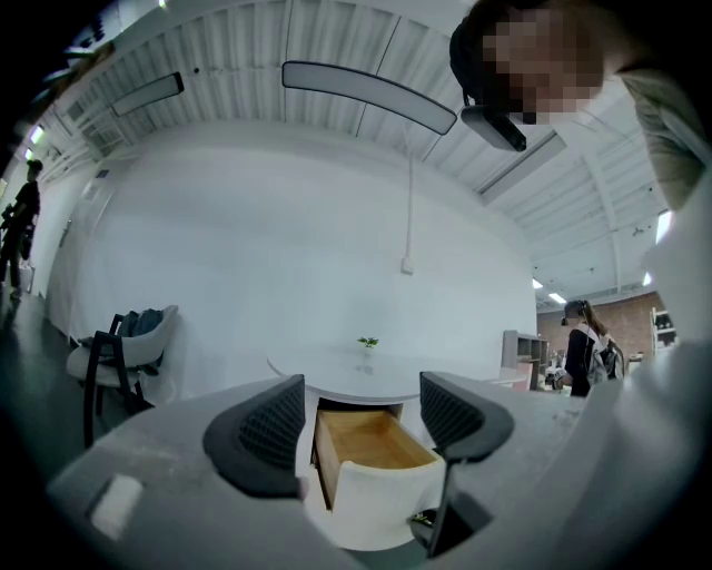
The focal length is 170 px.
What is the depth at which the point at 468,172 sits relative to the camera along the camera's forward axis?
4.369 feet

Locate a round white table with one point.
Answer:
[366, 372]

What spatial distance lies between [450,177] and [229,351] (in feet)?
7.616

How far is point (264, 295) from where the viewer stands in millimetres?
798

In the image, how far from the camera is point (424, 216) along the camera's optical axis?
1210mm

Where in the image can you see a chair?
(118, 355)

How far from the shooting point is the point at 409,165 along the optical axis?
4.312ft

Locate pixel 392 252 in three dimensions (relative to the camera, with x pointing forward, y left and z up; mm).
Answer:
(1056, -195, 240)

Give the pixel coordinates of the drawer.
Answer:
(383, 497)

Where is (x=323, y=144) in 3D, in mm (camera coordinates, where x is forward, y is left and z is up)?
(1113, 320, 1202)

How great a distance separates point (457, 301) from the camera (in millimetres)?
1130

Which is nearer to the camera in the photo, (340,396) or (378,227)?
(340,396)

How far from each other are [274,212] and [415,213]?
995 mm

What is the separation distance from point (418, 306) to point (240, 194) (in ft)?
4.471

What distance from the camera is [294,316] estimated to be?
0.820 m

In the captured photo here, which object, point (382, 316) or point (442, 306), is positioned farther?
point (442, 306)

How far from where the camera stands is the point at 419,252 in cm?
112.0

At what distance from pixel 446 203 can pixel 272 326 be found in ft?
5.449

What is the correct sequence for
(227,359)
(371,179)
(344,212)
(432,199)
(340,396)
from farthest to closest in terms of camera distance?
1. (432,199)
2. (371,179)
3. (344,212)
4. (227,359)
5. (340,396)

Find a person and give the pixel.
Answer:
(584, 345)

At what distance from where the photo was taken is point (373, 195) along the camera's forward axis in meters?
1.118
